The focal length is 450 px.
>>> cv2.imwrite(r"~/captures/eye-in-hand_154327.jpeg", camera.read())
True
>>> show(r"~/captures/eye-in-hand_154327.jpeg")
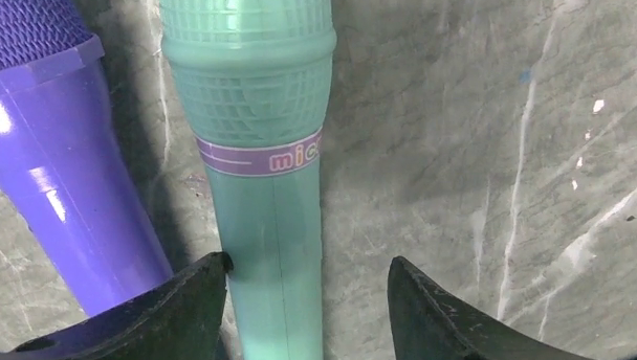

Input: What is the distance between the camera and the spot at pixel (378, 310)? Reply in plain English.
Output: That's 194 mm.
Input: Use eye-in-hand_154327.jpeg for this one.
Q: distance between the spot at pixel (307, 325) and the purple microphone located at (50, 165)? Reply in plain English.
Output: 97 mm
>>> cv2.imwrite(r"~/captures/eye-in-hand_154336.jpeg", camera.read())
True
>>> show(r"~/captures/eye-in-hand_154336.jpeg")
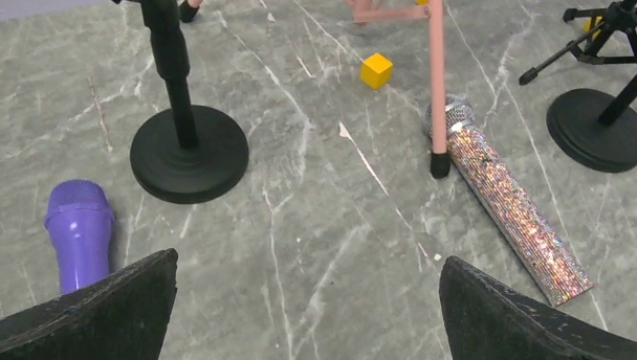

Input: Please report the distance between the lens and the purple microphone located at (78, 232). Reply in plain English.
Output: Its depth is about 345 mm.
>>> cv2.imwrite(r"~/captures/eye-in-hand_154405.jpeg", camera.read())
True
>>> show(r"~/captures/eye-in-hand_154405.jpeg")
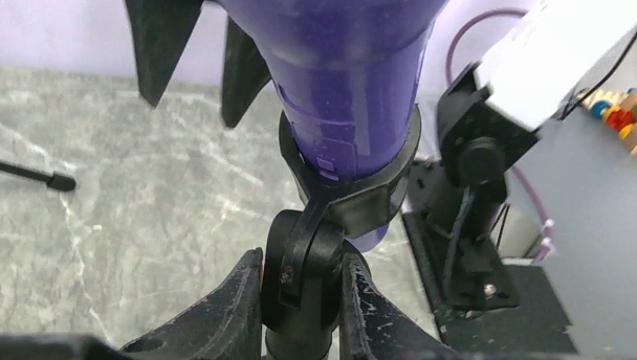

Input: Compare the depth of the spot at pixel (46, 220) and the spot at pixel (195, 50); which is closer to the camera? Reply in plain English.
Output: The spot at pixel (46, 220) is closer.
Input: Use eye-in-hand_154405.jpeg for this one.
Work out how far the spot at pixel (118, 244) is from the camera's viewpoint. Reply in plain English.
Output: Estimated at 375 mm.
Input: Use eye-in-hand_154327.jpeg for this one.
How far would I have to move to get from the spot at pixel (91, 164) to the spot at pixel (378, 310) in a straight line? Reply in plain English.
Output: ~126 mm
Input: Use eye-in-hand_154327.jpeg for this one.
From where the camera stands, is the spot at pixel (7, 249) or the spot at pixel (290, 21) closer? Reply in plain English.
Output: That's the spot at pixel (290, 21).
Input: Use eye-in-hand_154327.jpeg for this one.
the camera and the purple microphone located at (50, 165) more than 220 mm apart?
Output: no
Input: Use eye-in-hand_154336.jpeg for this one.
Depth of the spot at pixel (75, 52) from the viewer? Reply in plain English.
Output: About 506 mm from the camera.
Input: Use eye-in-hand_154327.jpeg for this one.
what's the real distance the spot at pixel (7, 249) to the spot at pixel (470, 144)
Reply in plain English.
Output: Just about 190 mm.
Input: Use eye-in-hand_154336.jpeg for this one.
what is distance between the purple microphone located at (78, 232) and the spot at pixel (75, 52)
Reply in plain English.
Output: I get 255 mm.
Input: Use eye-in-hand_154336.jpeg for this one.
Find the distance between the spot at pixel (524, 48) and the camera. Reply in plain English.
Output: I'd estimate 594 mm.
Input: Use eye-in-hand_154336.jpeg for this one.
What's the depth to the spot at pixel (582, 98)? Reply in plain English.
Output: Maybe 529 mm.
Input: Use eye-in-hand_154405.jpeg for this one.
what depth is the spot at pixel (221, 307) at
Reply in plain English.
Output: Somewhere near 95 mm.
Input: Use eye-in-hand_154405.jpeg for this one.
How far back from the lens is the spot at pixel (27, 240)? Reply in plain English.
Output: Approximately 364 mm.
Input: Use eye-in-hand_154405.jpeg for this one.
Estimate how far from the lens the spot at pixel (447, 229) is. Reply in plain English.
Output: The spot at pixel (447, 229) sits about 423 mm away.
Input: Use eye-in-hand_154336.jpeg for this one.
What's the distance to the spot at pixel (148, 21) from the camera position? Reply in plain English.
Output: Looks like 308 mm.
